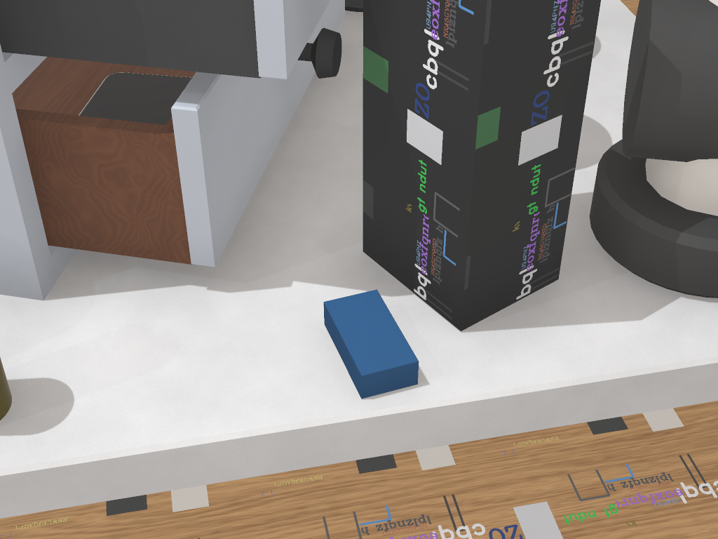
Tell me whether the point at (587, 95) is closer to the camera than the point at (388, 237). Yes or no?

no

Depth of the point at (692, 8) from the viewer in m?

0.456

Estimate how far the block seen at (370, 344) lies from the point at (133, 73) in the physical scene. [m]

0.272

Which sits in front relative to the camera, the block seen at (370, 344) or the point at (133, 73)?

block seen at (370, 344)

How far is the point at (716, 19) from me, looking through this camera in m?

0.452

Looking at this photo, what's the depth of the point at (251, 374) in m?

0.466

Does the point at (83, 76) sit beyond the 0.33m mark from the camera? Yes or no?

yes

